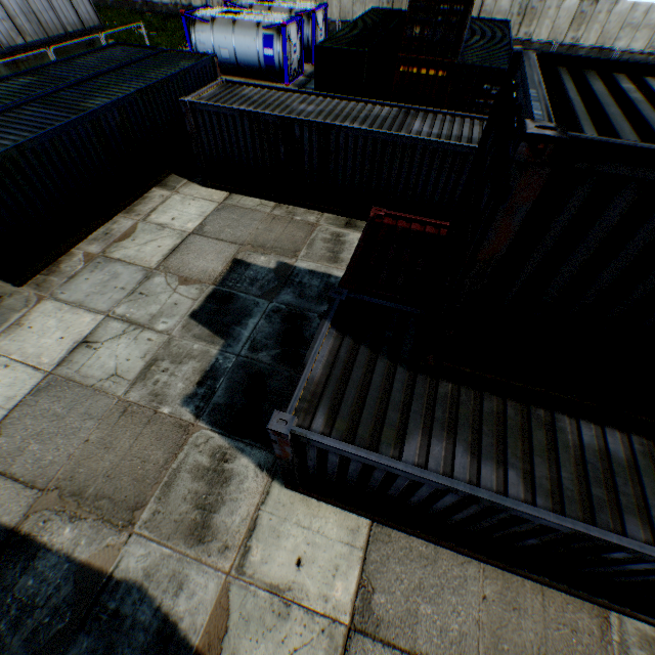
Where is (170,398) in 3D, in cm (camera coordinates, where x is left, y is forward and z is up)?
(355, 741, -161)

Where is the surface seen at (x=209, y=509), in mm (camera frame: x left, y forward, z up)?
(2187, 6059, -3361)

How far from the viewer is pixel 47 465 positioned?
254 inches

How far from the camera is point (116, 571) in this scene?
5.45 meters

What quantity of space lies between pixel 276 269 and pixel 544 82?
786 centimetres

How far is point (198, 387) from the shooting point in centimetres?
761

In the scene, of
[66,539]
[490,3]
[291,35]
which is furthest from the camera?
[490,3]

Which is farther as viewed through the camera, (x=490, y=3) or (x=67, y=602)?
(x=490, y=3)

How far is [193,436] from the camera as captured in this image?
6.89 m

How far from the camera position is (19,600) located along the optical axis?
5188mm

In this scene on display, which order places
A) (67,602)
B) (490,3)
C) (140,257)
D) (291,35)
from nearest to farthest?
1. (67,602)
2. (140,257)
3. (291,35)
4. (490,3)

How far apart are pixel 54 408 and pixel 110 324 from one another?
2387 mm

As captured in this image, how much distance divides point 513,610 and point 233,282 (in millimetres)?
9415

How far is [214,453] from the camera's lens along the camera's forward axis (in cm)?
668

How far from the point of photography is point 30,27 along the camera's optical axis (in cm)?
1838

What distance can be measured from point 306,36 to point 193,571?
99.7ft

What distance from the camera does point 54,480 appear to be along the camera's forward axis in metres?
6.29

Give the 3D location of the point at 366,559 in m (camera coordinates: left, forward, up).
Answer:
(-0.68, 5.65, -4.00)

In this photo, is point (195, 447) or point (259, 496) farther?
point (195, 447)

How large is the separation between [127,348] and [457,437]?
7.88m

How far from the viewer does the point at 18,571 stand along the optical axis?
17.7 feet

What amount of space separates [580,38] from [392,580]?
4058 cm

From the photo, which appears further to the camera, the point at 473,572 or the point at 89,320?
the point at 89,320
